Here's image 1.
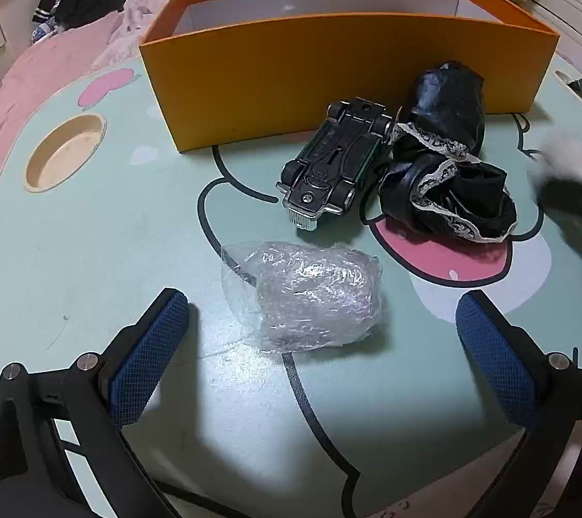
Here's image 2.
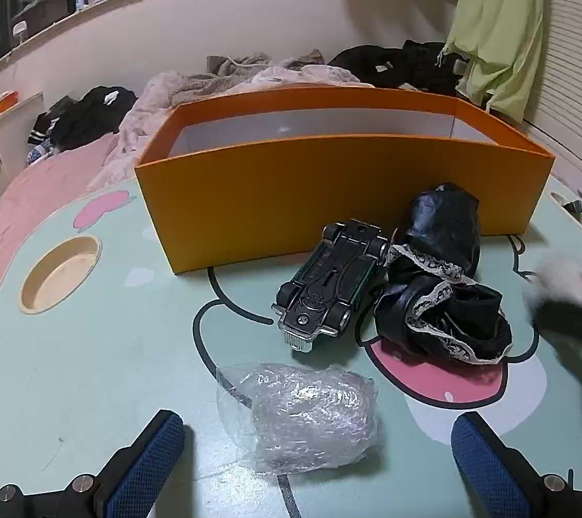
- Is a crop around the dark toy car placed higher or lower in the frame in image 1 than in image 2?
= higher
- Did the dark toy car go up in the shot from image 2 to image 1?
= yes
